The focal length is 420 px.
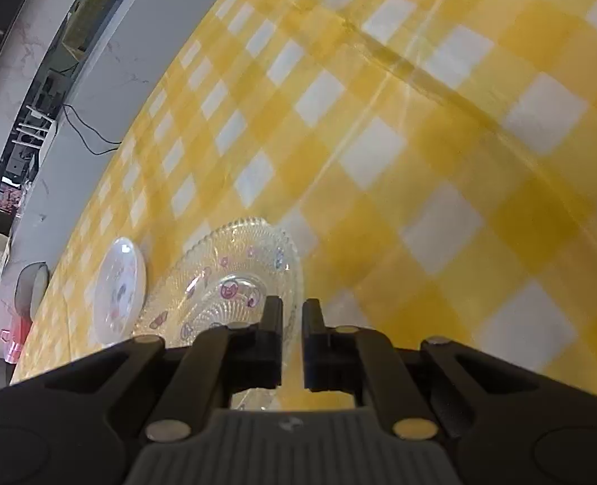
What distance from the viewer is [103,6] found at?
1.413m

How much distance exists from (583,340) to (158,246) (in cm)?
29.6

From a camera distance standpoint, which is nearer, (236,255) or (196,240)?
(236,255)

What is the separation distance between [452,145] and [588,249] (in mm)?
74

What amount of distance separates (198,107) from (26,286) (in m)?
1.470

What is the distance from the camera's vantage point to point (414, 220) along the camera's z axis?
6.77 inches

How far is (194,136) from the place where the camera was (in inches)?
13.06

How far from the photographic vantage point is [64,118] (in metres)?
1.445

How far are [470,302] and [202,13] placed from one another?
1.570 metres

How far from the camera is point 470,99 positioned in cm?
16.4

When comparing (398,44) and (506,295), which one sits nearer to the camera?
(506,295)

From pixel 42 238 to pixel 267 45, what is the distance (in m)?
1.916

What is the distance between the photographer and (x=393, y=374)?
0.077 metres

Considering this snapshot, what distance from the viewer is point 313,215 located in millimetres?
214

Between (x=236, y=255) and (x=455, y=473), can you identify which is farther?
(x=236, y=255)

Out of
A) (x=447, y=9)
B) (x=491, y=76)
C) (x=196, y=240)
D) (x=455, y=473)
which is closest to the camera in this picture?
(x=455, y=473)

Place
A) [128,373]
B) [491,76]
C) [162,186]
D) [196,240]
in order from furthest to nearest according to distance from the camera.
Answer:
[162,186]
[196,240]
[491,76]
[128,373]

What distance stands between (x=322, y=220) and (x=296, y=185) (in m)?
0.032

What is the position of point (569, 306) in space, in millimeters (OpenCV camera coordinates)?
(91, 23, 119)

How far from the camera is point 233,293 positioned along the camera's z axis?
7.08 inches

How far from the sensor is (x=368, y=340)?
0.095 m

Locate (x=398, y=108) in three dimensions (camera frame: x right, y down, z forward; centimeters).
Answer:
(4.8, -6.4, 19.2)

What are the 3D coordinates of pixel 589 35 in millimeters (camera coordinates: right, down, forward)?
(121, -82, 126)
